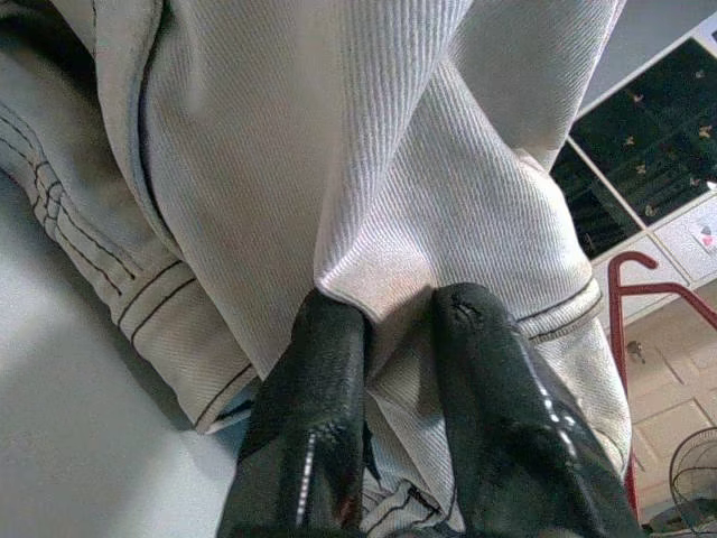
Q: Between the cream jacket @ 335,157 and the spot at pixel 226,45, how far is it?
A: Approximately 1.3in.
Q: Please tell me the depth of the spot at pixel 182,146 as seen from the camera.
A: Approximately 3.8in.
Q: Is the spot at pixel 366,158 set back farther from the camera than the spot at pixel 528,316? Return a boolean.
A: False
